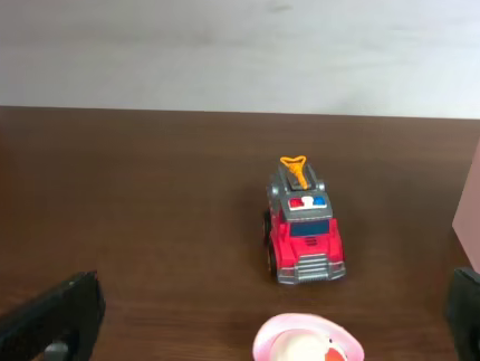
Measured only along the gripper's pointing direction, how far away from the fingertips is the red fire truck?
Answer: Looks like 17.0 cm.
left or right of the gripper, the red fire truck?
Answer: Looks like right.
